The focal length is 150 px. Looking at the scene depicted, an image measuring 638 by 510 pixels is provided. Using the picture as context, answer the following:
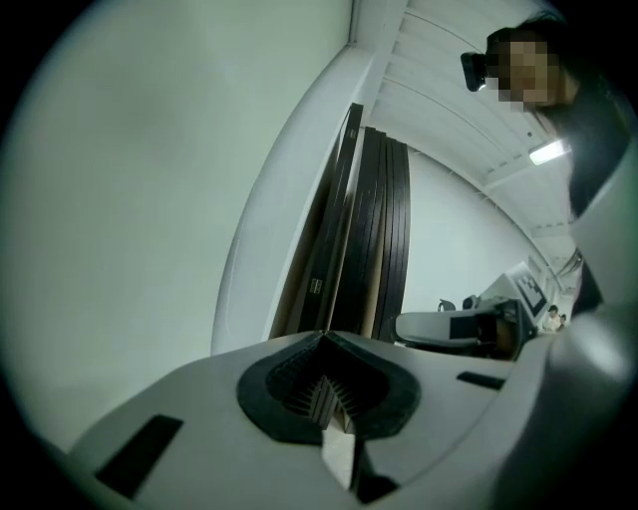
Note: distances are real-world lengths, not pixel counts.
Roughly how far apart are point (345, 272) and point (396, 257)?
10.71 inches

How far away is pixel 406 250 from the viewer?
0.68 m

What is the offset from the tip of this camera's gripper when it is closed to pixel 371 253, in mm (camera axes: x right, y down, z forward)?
(227, -67, 546)

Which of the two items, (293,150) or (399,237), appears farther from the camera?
(399,237)

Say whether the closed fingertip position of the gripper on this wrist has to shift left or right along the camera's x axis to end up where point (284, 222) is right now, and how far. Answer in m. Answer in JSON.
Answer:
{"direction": "left", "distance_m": 0.123}

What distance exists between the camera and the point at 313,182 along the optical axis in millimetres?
493

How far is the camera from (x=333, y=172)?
574 mm

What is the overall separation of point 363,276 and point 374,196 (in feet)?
1.26

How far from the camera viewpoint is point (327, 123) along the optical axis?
19.72 inches

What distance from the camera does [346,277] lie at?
626 millimetres

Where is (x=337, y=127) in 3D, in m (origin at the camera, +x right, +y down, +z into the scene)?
(0.076, -0.536, 0.512)

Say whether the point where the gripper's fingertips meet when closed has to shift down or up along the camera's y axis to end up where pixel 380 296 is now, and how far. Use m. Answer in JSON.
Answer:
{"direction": "down", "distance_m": 0.134}

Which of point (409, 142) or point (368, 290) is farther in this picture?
point (409, 142)

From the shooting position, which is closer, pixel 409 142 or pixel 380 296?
pixel 380 296

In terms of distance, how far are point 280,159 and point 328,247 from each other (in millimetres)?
378

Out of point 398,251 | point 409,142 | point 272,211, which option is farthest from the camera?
point 409,142

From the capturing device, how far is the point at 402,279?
67.4cm

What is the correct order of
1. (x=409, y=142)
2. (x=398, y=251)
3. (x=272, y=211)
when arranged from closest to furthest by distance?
(x=272, y=211) → (x=398, y=251) → (x=409, y=142)

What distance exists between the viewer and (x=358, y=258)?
0.64 meters

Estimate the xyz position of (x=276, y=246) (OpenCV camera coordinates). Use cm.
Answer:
(-14.0, -3.3, 48.6)

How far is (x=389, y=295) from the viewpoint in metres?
0.67

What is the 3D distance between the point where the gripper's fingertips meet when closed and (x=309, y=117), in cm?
75.7

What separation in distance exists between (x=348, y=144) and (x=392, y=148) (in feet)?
1.09

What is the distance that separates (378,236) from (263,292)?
54.2 centimetres

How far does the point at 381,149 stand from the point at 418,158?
158.4cm

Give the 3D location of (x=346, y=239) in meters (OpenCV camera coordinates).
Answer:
(0.117, -0.072, 0.633)

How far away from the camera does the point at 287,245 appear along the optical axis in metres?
0.49
